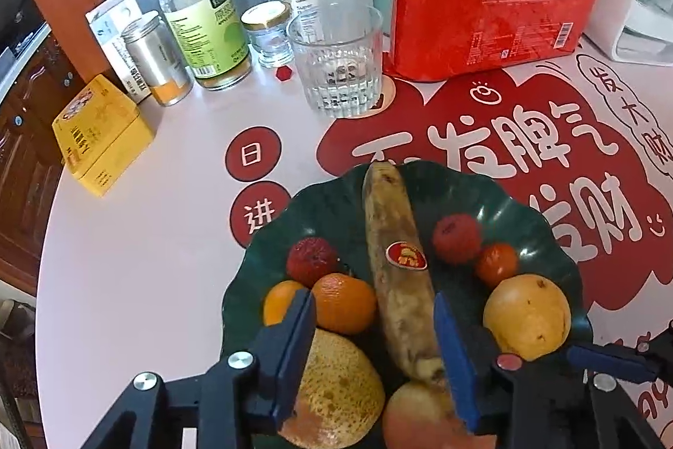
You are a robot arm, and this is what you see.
Question: Determine the physical width of the brown-spotted banana. Use cm. Round it.
Answer: Around 3 cm.

Question: Give the 3D distance separating the yellow box @ (101, 133) and the green-label bottle @ (203, 18). Use cm. Round it.
Answer: Around 16 cm.

Question: How far is it from the brown-spotted banana @ (399, 271) over to the dark green plate @ (540, 224)? Use cm. Round it.
Answer: Around 11 cm.

Question: Can you tell me whether the yellow box or the brown-spotted banana is closer to the camera?
Answer: The brown-spotted banana.

